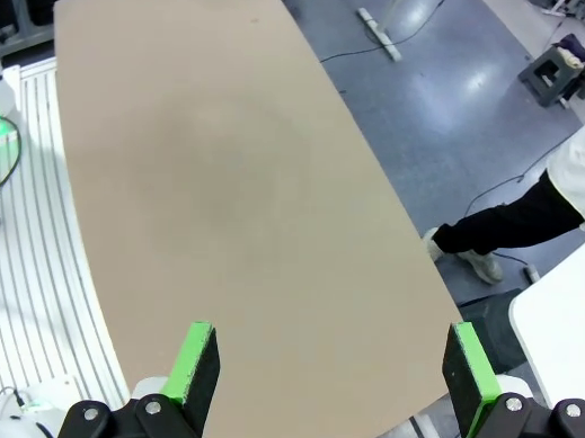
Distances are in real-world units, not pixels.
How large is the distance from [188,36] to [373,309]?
2.386ft

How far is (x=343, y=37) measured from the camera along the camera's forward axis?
93.56 inches

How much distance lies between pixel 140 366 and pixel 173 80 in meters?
0.572

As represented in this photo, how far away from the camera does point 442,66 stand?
250.5 cm

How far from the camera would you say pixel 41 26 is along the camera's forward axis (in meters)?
1.723

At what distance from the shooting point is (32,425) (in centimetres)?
43.4

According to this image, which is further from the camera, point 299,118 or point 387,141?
point 387,141

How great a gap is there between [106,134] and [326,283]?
50.2 centimetres

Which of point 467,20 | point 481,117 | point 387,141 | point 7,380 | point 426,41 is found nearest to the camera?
point 7,380

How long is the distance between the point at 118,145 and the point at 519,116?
269.9 cm

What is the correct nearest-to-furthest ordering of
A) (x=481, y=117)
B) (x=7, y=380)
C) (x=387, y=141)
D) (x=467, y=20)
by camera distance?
1. (x=7, y=380)
2. (x=387, y=141)
3. (x=481, y=117)
4. (x=467, y=20)

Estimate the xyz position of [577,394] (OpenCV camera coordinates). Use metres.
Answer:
(0.657, 0.410, 0.718)

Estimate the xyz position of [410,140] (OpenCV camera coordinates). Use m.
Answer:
(0.638, -0.431, 2.124)

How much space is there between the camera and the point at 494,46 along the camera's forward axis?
285.2 cm

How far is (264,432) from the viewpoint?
0.571 metres

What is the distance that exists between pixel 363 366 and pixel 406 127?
176.3 centimetres

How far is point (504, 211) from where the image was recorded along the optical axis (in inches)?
52.49

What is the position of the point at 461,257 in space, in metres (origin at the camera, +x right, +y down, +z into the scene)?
(0.824, 0.186, 1.870)

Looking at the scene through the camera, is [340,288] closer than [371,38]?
Yes

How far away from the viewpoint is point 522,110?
256.1cm

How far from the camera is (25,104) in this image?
2.823 ft

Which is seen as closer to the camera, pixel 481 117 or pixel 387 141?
pixel 387 141

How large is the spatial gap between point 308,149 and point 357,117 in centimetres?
138.7
